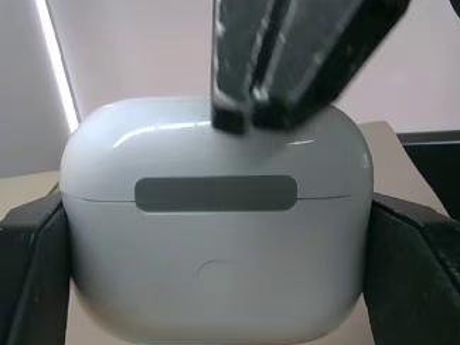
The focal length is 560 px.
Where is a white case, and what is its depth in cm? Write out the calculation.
Position in the image: (213, 236)
Endpoints: (70, 220), (367, 220)
Span in the image = 367 − 70 = 297 px
Physical span ≈ 4.8 cm
Distance = focal length × physical span / span in the image = 560 × 4.8 / 297 = 9.1 cm
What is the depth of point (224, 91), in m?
0.068
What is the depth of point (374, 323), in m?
0.090
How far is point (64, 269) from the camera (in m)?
0.093
